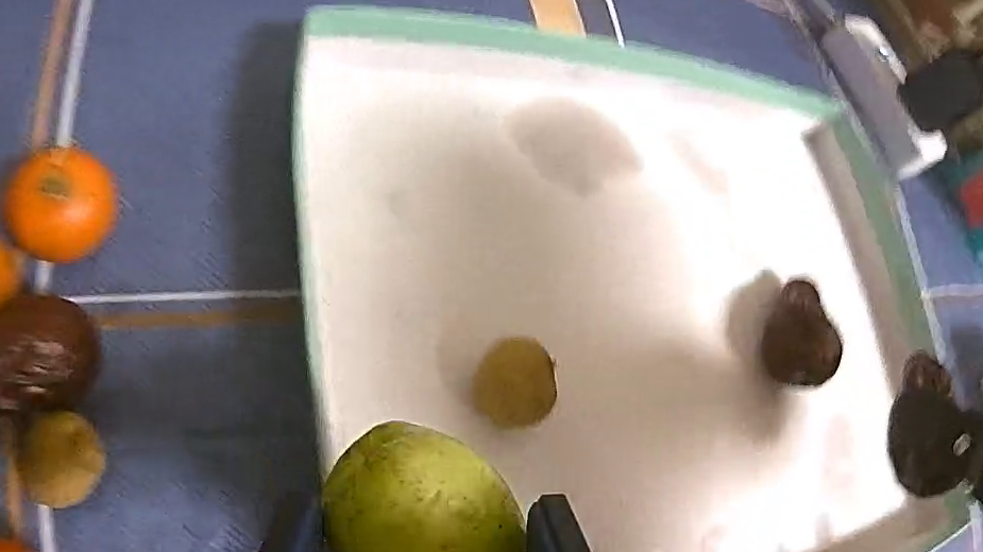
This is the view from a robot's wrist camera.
Query: Viewing this image upside down (turned, not mirrored), which side of the small brownish round fruit @ (514,387) is the dark wrinkled avocado @ (31,354) on, left or right?
Result: right
Query: Which way should the camera pan to bring the dark wrinkled avocado @ (31,354) to the centre of the view, right or left?
Result: left
